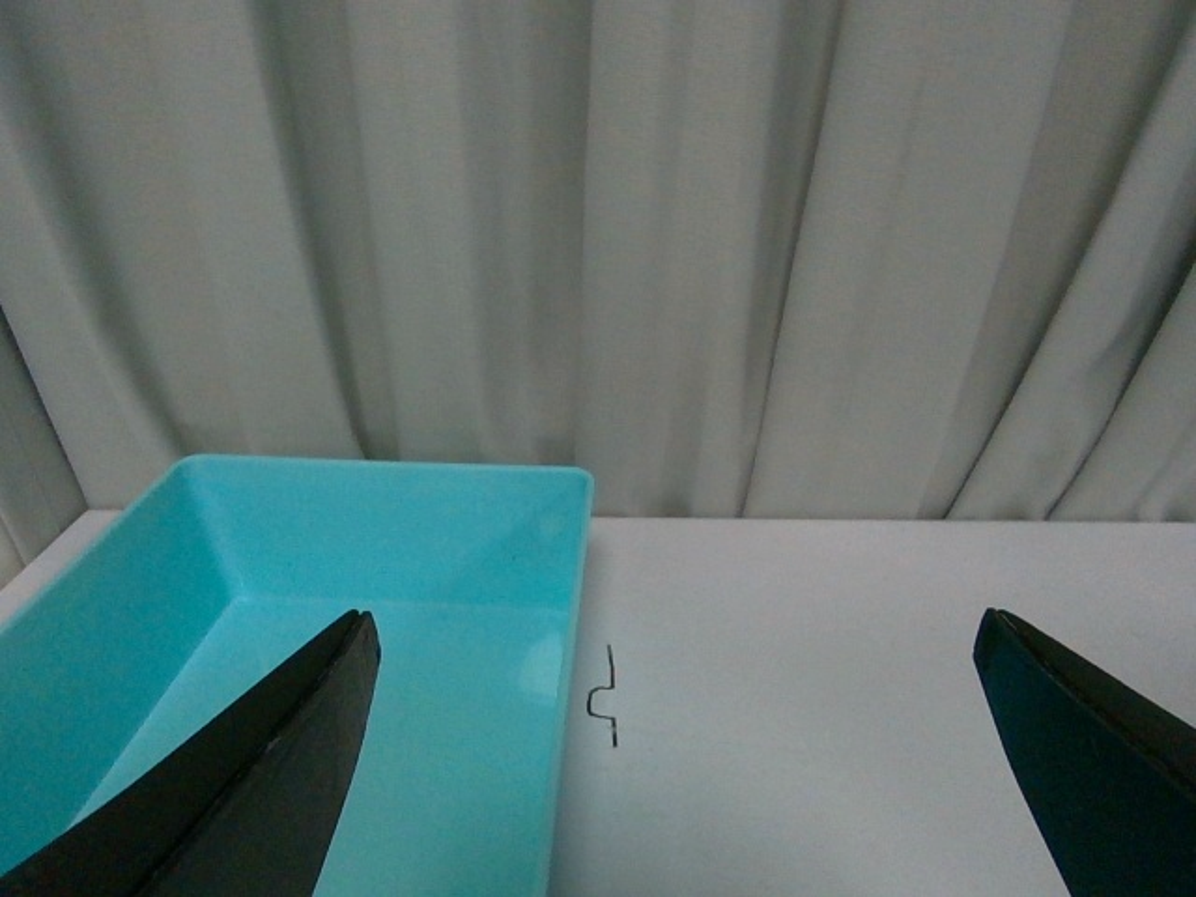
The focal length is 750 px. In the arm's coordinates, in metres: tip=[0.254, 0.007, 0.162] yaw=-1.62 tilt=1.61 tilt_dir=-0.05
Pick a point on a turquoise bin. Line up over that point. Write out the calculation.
Turquoise bin: at (281, 636)
Spot straight below the gripper: below the image
Offset right in the image ≈ -0.192 m
Offset up in the image ≈ 0.269 m
Image right, in the arm's axes = (cos(yaw), sin(yaw)) = (cos(-1.62), sin(-1.62)) = (-0.049, -0.999)
Image up, in the arm's axes = (-sin(yaw), cos(yaw)) = (0.999, -0.049)
Move = offset right × image right + offset up × image up = -0.192 × (-0.049, -0.999) + 0.269 × (0.999, -0.049) = (0.278, 0.179) m
Target = tip + move = (0.254, 0.007) + (0.278, 0.179) = (0.532, 0.186) m
Distance to move = √(0.278² + 0.179²) = 0.331 m
Lined up before the move (within 0.02 m)? 0.331 ≥ 0.02, so no
